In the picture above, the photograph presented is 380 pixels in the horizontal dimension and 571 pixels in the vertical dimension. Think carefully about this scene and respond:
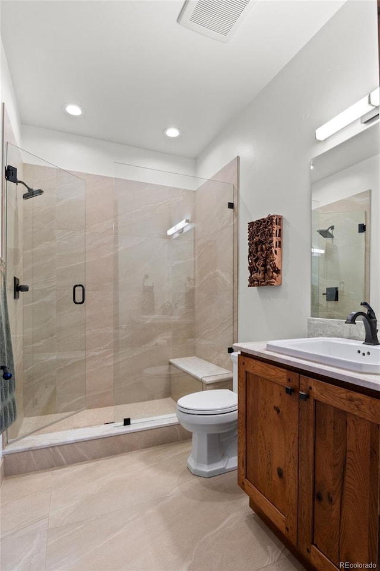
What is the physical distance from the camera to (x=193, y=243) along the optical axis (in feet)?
9.47

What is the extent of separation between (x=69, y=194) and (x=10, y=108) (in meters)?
0.77

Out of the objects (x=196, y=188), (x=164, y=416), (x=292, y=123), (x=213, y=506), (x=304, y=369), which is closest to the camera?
(x=304, y=369)

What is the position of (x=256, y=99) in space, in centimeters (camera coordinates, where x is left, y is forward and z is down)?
(-53, 242, -149)

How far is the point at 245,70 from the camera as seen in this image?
215 cm

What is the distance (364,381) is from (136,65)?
7.71ft

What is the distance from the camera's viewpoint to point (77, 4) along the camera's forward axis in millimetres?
1664

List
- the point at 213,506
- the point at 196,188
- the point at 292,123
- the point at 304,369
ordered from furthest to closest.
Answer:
the point at 196,188
the point at 292,123
the point at 213,506
the point at 304,369

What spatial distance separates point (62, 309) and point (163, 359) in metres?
1.04

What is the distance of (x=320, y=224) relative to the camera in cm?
179

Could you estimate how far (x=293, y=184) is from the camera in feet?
6.69

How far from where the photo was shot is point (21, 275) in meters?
2.36

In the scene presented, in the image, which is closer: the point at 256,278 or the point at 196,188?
the point at 256,278

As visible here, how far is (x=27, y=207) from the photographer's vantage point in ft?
8.11

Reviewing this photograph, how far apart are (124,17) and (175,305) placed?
6.73 ft

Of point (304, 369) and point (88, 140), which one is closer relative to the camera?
point (304, 369)

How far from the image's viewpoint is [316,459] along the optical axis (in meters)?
1.10

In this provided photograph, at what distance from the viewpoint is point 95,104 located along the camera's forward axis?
2.53 meters

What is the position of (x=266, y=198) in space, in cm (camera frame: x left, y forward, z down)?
(-59, 233, -67)

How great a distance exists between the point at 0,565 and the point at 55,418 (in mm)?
1254

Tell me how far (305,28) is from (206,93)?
0.81m

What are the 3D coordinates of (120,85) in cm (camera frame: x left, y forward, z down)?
(53, 231, -152)

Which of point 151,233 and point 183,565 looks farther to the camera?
point 151,233
